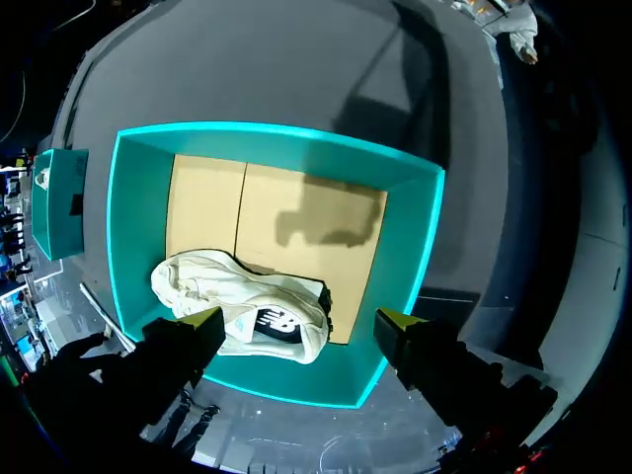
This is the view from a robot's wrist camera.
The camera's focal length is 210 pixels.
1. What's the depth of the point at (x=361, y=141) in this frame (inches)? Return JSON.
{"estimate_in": 6.1}
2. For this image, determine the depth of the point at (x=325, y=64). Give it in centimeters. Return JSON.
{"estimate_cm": 26.3}
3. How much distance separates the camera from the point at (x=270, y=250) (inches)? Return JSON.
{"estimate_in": 12.3}
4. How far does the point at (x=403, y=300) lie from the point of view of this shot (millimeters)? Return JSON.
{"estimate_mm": 187}
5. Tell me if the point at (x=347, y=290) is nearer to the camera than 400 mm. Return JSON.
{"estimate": true}
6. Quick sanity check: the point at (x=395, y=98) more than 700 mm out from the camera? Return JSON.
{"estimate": false}
